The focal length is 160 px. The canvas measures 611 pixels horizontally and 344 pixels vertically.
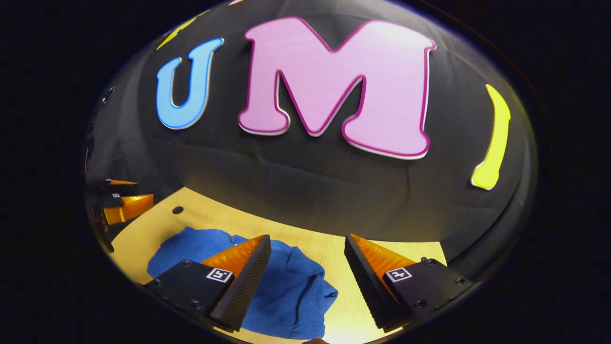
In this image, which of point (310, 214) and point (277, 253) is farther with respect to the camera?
point (310, 214)

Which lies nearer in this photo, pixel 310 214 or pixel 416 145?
pixel 416 145

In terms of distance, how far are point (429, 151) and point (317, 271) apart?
1.231 ft

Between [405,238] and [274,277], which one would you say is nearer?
[274,277]

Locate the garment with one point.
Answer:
[286, 286]

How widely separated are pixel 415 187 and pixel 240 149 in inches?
15.65

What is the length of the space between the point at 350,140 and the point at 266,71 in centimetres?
21.0

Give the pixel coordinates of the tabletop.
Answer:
(177, 209)

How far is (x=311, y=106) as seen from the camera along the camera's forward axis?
229 mm

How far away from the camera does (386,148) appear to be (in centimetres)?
22.7

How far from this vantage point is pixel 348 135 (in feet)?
0.777

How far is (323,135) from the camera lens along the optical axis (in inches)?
10.06

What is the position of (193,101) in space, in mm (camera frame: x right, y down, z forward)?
(-308, -228, 281)

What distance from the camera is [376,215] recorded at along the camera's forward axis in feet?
1.087

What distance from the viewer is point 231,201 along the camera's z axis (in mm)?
479

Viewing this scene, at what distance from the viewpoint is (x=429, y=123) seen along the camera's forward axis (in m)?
0.178

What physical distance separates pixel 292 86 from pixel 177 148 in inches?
19.50

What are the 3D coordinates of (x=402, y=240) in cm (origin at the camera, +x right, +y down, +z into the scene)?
(30.3, 23.4, 37.4)

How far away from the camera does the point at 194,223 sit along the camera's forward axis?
396mm
